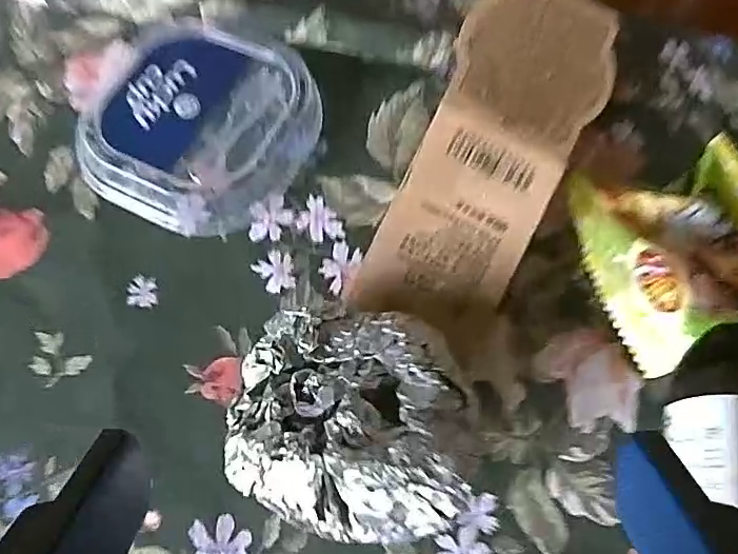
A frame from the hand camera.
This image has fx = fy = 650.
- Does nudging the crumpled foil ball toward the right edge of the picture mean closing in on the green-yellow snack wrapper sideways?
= yes
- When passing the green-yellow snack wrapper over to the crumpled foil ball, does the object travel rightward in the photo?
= no
